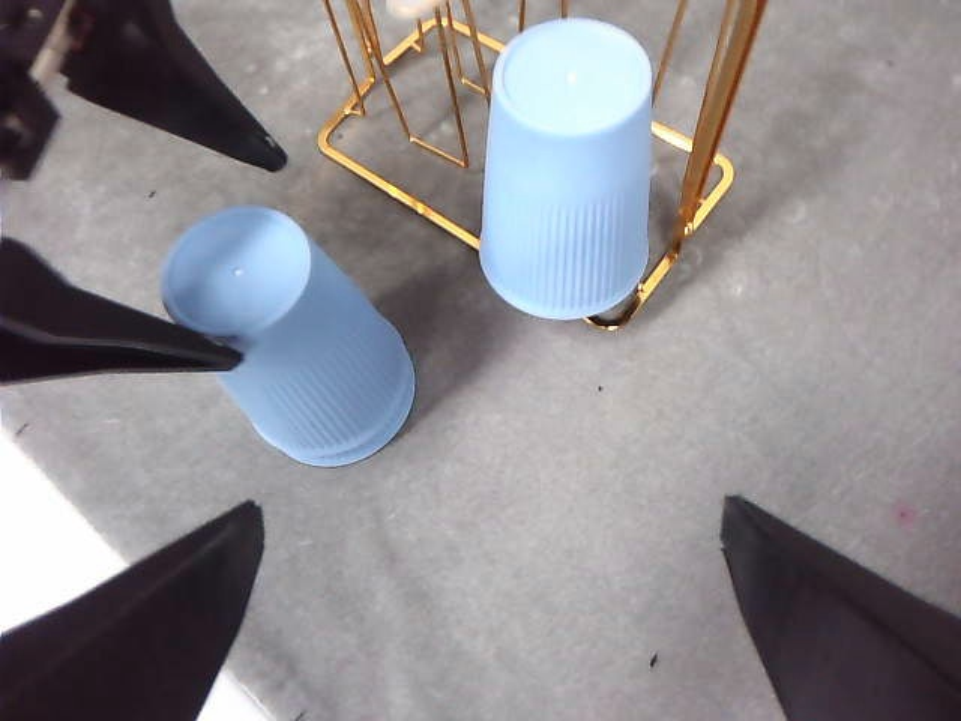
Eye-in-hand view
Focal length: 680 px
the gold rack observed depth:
259 mm
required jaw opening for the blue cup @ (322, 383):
65 mm
